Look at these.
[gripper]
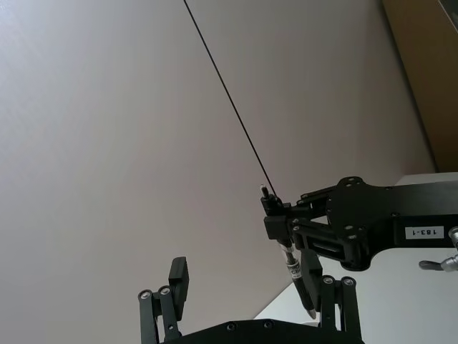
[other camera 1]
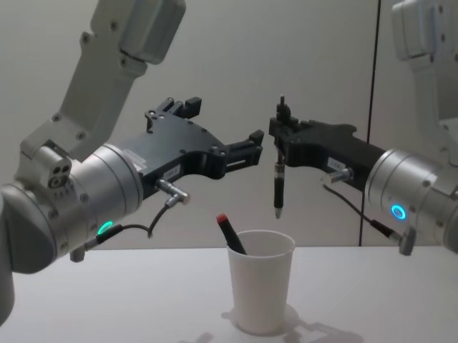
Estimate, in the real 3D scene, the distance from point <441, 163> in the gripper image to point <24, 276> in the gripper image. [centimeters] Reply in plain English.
About 117.5 cm apart.
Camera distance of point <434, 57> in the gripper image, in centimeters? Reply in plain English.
Maybe 79.9 cm.
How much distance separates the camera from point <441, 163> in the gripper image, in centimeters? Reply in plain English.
It's about 95.1 cm away.
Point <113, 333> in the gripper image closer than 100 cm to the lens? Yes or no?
Yes.
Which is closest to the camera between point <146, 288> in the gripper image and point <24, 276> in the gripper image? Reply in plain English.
Point <24, 276> in the gripper image is nearer the lens.
